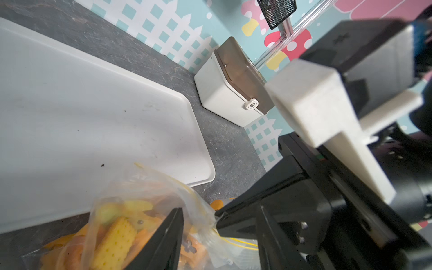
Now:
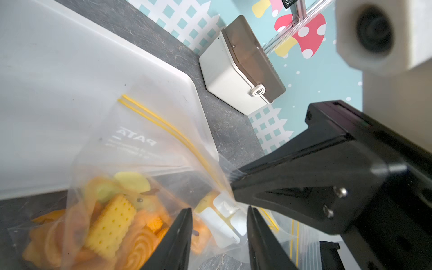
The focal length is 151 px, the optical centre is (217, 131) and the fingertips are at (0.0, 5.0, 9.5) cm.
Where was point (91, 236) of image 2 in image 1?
[96, 258]
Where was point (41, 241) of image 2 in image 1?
[51, 266]
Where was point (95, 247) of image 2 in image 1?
[99, 269]
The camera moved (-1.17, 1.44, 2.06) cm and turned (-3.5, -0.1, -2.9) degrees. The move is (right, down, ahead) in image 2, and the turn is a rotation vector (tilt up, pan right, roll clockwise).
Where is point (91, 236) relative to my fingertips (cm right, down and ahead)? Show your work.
Match in image 1: (96, 258)
Lens distortion: small
Without the rotation = (96, 258) rotated by (3.5, 0.1, 2.9) degrees = (96, 237)
Parallax in x = 96 - 91 = 5 px, too small to triangulate
Depth by eye ≈ 12.6 cm
Right of the camera ≈ -10.6 cm
Down from the camera ≈ 8.2 cm
Offset = (right, down, depth) - fingertips = (-10.6, 8.2, 12.6) - (0.0, 5.0, 9.5) = (-10.6, 3.2, 3.1) cm
If I closed now, would that point be between the fingertips? no
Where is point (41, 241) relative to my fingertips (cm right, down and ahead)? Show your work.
Match in image 1: (51, 266)
Lens distortion: small
Without the rotation = (51, 266) rotated by (3.5, 0.1, 2.9) degrees = (54, 242)
Parallax in x = 54 - 41 = 13 px
Pixels from centre = 54 - 217 = -163 px
Depth = (focal length * move right - pixels from centre * move ahead) / parallax = (151 * (-1.17) - (-163) * 2.06) / 13 = (-176.67 - (-335.78)) / 13 = 159.11 / 13 = 12.2 cm
Right of the camera ≈ -14.3 cm
Down from the camera ≈ 8.4 cm
Offset = (right, down, depth) - fingertips = (-14.3, 8.4, 12.2) - (0.0, 5.0, 9.5) = (-14.3, 3.4, 2.7) cm
If I closed now, would that point be between the fingertips? no
